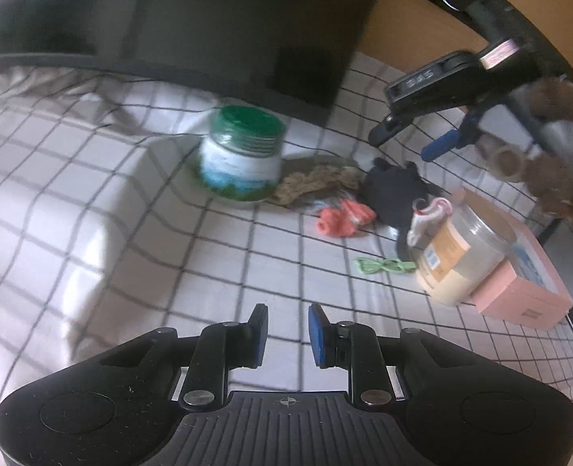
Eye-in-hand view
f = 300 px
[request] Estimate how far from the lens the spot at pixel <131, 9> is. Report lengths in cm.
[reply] ~21.4 cm
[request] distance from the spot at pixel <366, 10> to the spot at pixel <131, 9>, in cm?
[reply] ~23.8 cm
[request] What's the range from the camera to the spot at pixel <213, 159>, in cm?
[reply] ~26.0 cm
